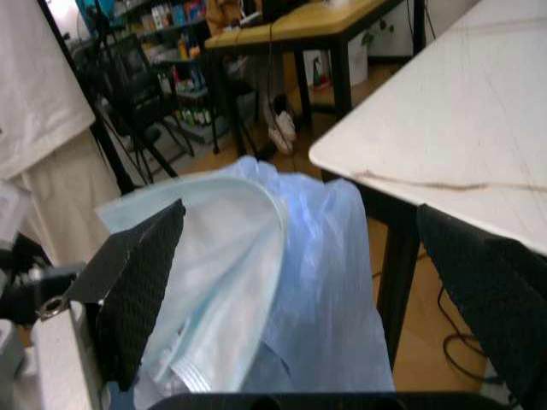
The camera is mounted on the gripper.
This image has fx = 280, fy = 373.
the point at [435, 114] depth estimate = 341 mm
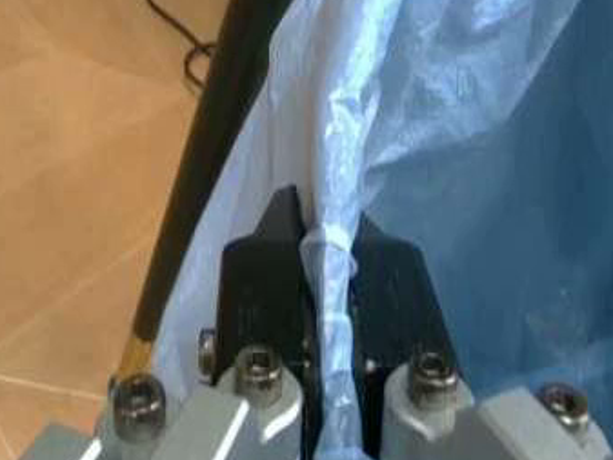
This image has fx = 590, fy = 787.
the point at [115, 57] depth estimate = 865 mm
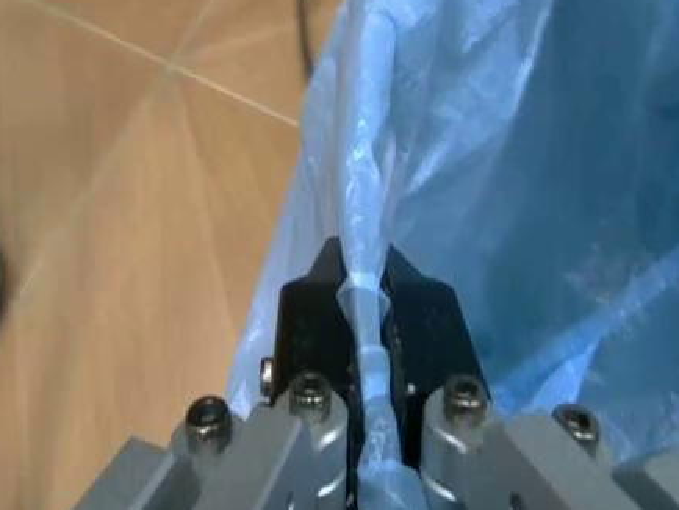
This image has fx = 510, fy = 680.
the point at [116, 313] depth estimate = 340 mm
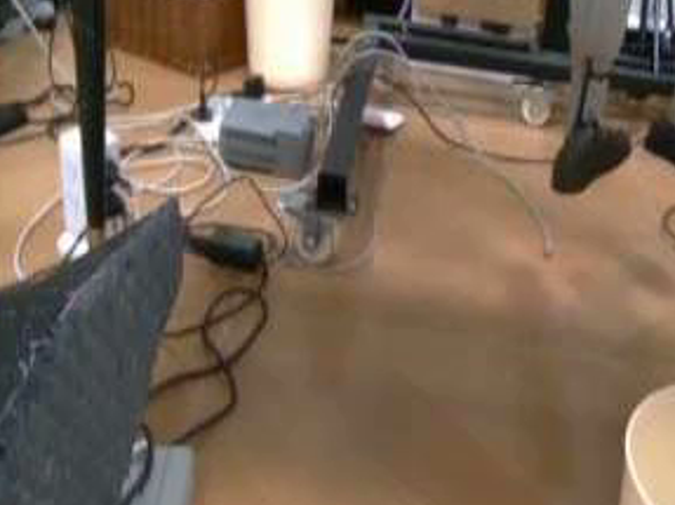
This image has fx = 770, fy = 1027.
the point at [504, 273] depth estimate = 1380 mm
